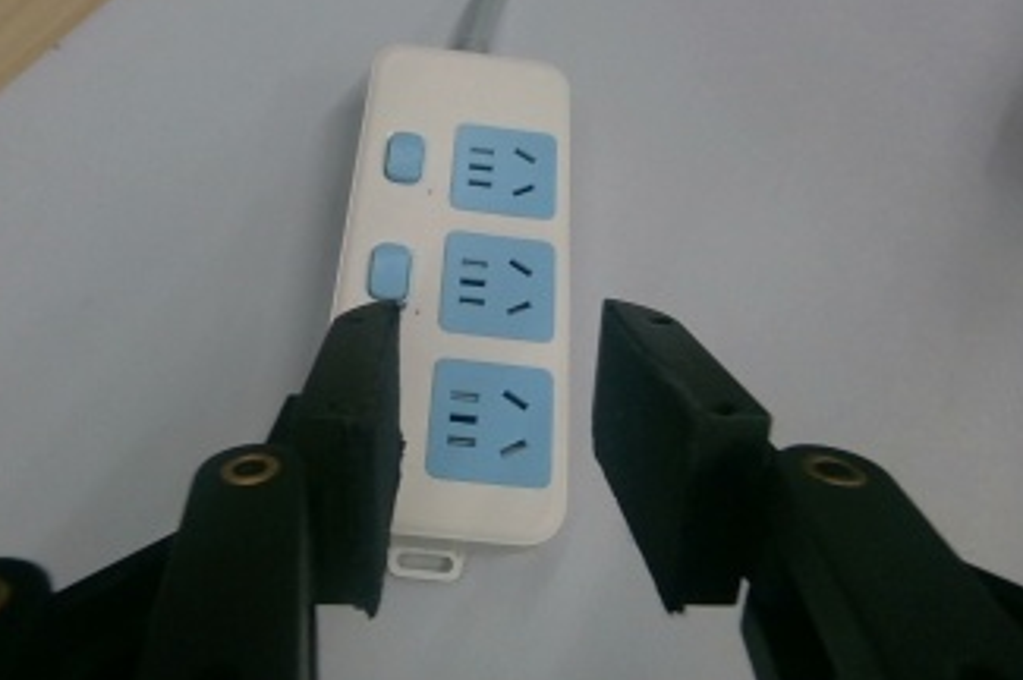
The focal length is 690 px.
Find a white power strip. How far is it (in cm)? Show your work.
Pixel: (454, 250)
Edges: (451, 51), (451, 577)
Apparent span = 577 - 51 = 526 px
Real span ~ 17.3 cm
Distance from the camera = focal length * real span / apparent span = 690 * 17.3 / 526 = 22.7 cm
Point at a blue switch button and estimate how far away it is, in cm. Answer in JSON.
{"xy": [401, 168], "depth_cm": 21.8}
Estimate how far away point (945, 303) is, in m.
0.254
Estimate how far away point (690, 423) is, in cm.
7.5
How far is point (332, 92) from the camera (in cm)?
26.5
